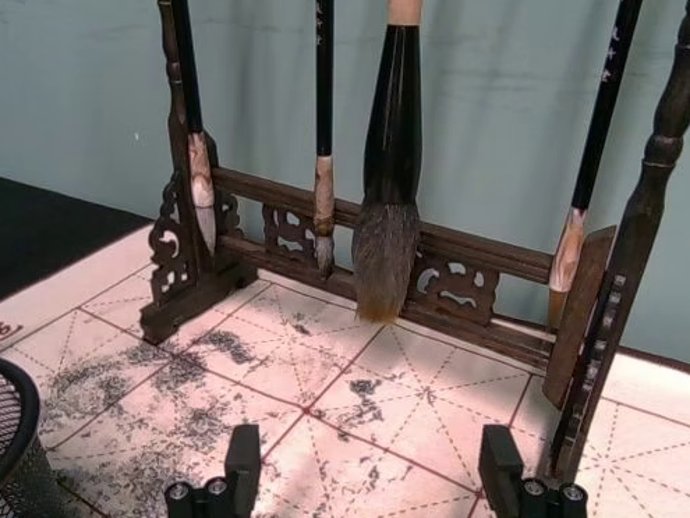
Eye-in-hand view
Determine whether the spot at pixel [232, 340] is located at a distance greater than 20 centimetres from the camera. Yes.
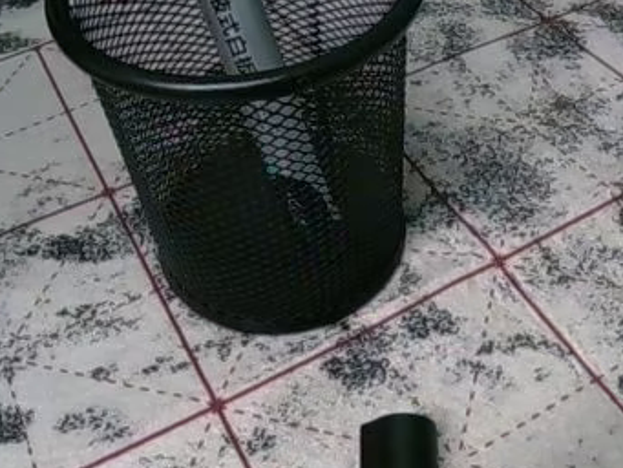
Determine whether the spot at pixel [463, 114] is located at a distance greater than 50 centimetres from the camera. No.
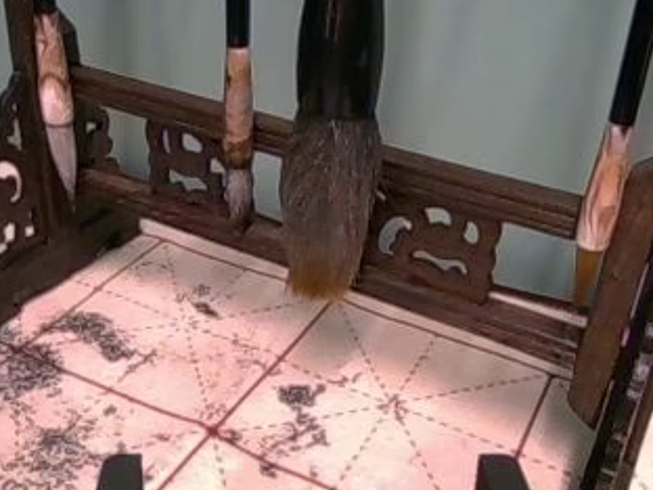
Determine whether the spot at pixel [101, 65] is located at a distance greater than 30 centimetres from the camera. Yes.
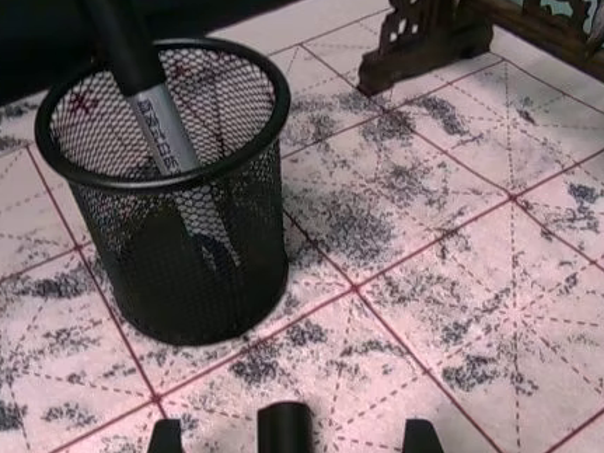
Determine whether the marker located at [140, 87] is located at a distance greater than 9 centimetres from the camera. Yes.
